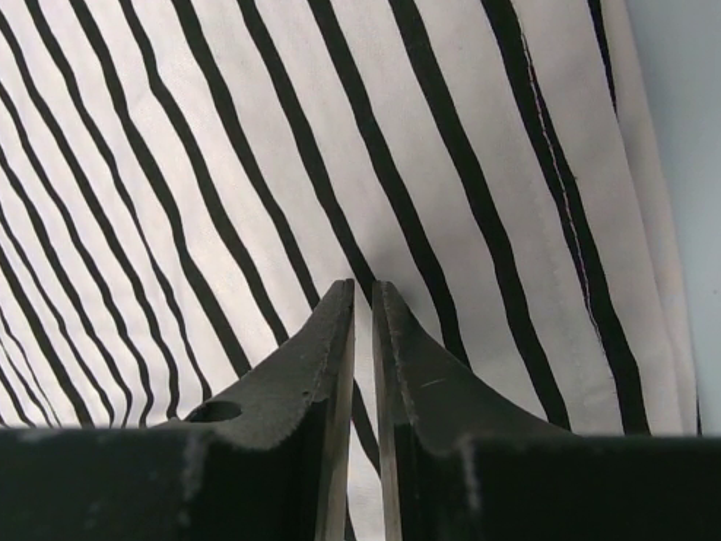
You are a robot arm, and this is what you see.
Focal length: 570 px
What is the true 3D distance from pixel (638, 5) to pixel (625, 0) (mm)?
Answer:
3 millimetres
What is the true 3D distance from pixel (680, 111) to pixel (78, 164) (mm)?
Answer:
175 millimetres
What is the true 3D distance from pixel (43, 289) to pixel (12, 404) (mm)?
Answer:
82 millimetres
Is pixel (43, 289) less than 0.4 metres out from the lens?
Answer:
Yes
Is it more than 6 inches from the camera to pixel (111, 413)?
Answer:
Yes
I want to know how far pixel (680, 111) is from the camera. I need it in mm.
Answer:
103 millimetres
